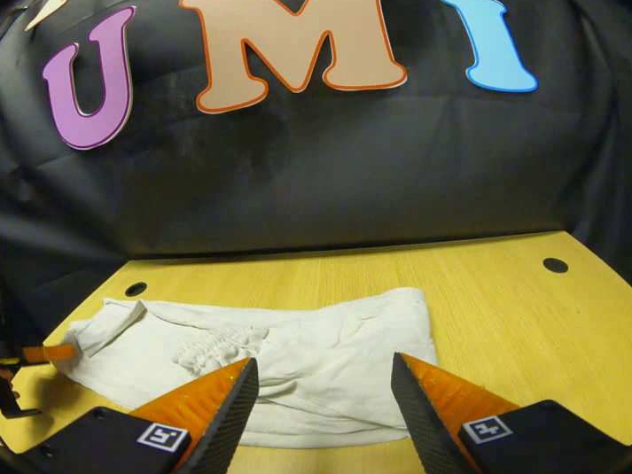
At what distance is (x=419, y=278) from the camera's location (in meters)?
0.465

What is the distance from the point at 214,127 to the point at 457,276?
512 millimetres

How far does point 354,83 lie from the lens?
39.2 cm

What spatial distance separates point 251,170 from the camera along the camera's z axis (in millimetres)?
480

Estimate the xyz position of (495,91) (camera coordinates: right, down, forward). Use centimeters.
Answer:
(31.8, -29.9, 37.2)

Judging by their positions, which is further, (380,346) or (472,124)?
(472,124)

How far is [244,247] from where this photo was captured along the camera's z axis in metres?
0.584

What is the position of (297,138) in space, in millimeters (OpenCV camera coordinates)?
(-31, -185, 447)

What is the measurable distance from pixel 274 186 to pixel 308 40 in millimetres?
298

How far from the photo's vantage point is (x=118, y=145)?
428mm

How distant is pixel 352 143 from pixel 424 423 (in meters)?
0.450

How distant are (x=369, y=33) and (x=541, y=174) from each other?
0.456 m

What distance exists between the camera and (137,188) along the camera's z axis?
0.492 m

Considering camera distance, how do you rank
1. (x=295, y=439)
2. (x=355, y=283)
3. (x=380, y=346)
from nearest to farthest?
(x=295, y=439) → (x=380, y=346) → (x=355, y=283)

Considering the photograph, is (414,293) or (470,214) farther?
(470,214)

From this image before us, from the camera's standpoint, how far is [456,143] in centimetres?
43.5

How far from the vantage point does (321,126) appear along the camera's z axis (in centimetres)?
43.5

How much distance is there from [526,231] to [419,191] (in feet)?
1.022

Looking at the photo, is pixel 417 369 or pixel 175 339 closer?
pixel 417 369

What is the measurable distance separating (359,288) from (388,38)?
1.576 feet

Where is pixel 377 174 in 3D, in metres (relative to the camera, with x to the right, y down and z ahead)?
(0.107, -0.125, 0.480)

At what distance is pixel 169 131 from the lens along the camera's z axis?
42.6cm

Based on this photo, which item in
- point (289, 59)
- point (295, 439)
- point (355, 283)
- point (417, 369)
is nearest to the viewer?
point (417, 369)
